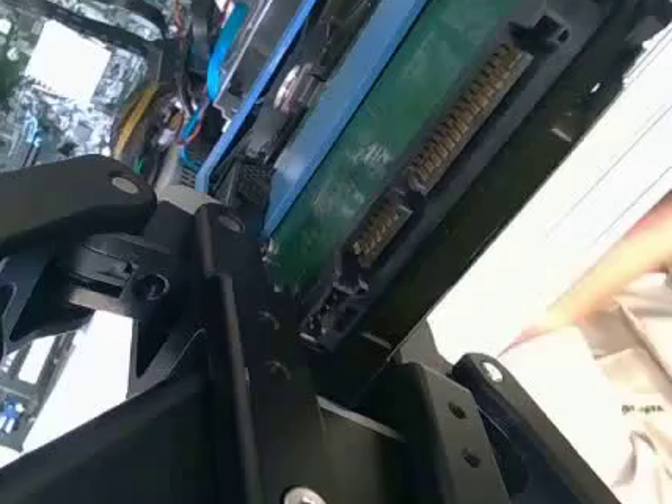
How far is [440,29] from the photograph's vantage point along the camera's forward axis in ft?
0.35

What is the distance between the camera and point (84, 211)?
0.301 feet

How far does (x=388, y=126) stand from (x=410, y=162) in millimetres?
12

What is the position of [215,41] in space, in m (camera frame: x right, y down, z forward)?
(-0.063, -0.111, 0.320)

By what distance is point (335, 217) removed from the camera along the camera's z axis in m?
0.11

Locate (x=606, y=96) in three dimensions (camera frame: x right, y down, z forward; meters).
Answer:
(0.037, -0.021, 0.089)

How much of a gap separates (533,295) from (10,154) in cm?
45.1

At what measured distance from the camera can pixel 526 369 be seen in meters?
0.63

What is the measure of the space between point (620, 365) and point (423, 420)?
0.68 metres

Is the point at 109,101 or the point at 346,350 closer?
the point at 346,350

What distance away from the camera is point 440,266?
10.2 centimetres

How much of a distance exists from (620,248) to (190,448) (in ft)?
2.18

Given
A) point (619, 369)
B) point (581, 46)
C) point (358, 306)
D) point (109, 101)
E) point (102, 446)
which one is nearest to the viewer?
point (102, 446)

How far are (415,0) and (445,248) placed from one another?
4.7cm

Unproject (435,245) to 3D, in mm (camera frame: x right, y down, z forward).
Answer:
(15, -1, 100)

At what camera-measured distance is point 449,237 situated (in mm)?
99

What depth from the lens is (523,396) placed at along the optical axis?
11.9 centimetres

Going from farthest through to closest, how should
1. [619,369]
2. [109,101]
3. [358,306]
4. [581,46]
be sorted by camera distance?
[619,369]
[109,101]
[358,306]
[581,46]

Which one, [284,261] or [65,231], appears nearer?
[65,231]

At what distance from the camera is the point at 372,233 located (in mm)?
106

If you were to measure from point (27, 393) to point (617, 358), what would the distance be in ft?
1.94

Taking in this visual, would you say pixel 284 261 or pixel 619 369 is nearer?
pixel 284 261

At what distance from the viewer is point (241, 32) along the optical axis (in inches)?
12.20
